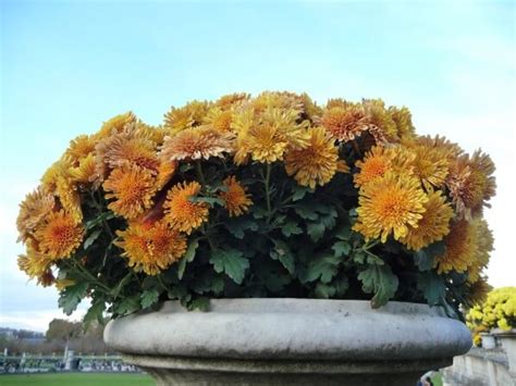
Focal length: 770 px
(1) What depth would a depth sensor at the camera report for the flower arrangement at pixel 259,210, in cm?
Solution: 110.2 centimeters
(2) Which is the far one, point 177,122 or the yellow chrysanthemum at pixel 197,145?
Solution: point 177,122
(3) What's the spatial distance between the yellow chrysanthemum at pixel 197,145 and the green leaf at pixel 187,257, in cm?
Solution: 15.5 centimeters
